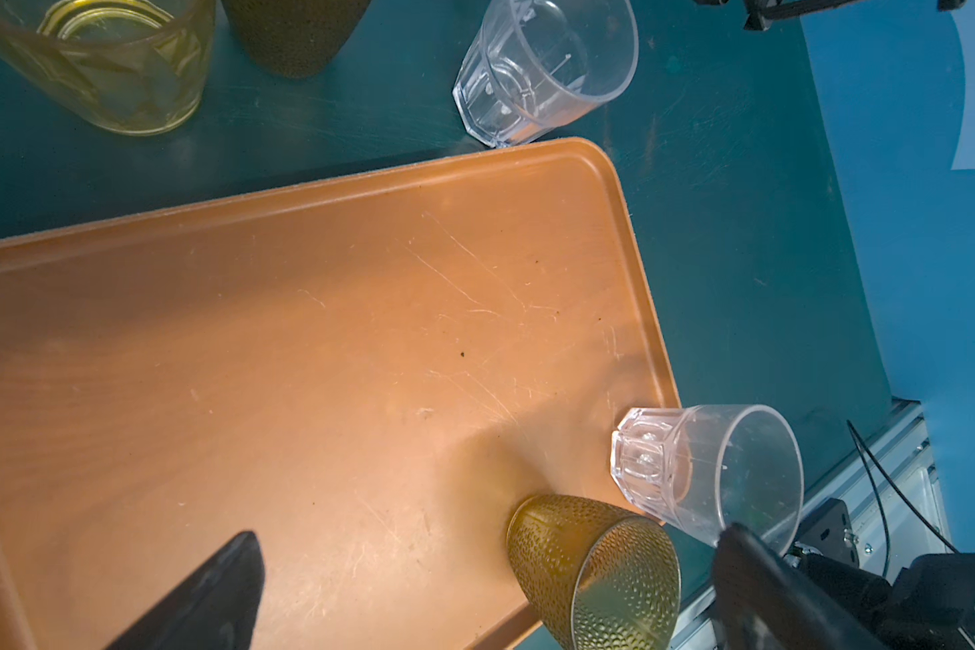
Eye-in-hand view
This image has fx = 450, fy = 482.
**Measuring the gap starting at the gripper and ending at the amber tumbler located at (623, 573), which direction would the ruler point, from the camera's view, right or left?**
right

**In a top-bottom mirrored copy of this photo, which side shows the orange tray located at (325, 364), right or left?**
left

